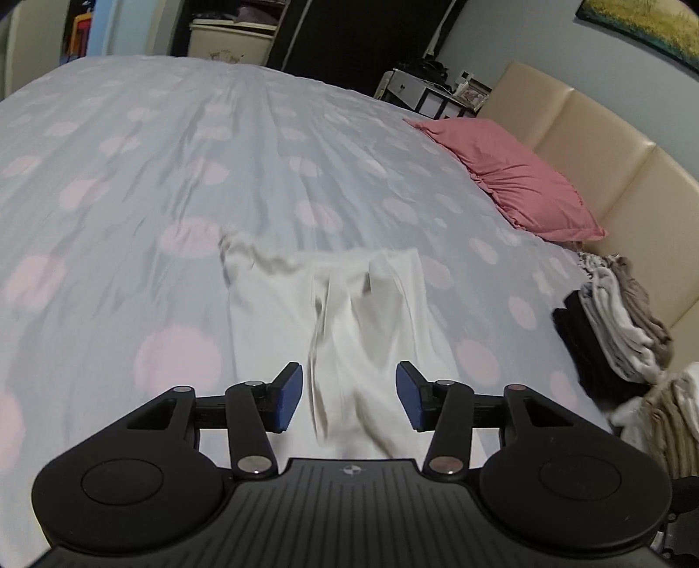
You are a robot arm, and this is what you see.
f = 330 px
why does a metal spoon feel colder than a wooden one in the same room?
Metal conducts heat away from your hand faster than wood does.

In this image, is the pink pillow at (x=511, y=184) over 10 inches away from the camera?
yes

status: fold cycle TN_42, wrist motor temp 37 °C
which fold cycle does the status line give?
TN_42

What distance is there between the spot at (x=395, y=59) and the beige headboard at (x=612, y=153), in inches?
64.6 inches

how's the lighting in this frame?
Soft and fairly even indoors

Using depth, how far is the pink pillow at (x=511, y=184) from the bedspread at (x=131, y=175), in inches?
36.0 inches

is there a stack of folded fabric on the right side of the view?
Yes, there is.

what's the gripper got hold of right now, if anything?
Nothing is clearly held; the jaws are open with white cloth visible between them.

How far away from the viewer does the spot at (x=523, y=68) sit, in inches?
45.9 inches

